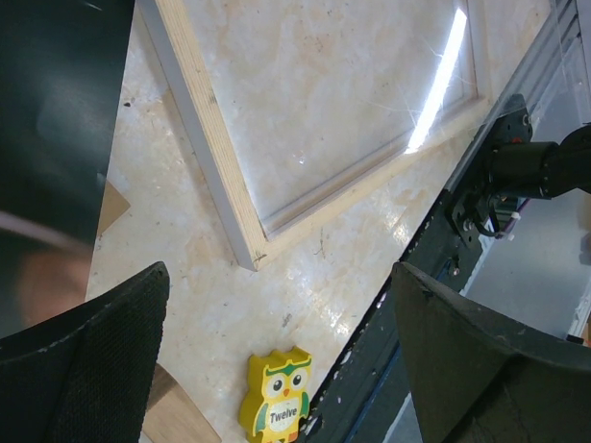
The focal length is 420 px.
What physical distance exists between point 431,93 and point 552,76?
293 millimetres

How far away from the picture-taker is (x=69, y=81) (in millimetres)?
201

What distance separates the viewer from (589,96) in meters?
0.685

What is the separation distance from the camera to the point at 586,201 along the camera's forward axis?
2.451ft

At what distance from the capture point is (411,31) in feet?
1.227

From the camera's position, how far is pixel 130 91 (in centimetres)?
22.3

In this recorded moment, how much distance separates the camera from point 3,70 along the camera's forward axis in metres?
0.183

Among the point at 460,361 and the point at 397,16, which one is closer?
the point at 460,361

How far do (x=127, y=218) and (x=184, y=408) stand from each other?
0.379 feet

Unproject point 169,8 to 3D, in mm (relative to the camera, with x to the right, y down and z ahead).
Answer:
(-68, -115, 219)

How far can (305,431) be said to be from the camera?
0.354 m

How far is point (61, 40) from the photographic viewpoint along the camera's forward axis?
196 mm

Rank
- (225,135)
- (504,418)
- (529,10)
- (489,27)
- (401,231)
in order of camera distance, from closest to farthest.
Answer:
(504,418) → (225,135) → (401,231) → (489,27) → (529,10)

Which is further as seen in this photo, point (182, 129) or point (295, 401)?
point (295, 401)

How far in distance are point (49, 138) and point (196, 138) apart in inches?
3.07

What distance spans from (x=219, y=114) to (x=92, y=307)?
0.166 metres

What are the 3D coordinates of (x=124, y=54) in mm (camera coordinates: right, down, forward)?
(-91, -89, 217)

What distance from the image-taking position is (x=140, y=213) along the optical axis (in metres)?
0.237

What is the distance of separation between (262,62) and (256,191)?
3.40 inches

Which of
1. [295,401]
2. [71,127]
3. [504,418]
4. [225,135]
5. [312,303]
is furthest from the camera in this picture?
[312,303]

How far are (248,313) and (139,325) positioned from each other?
0.618 feet

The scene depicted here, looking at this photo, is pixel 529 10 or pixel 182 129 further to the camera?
pixel 529 10

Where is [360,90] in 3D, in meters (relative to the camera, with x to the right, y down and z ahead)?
(0.053, -0.107, 0.341)
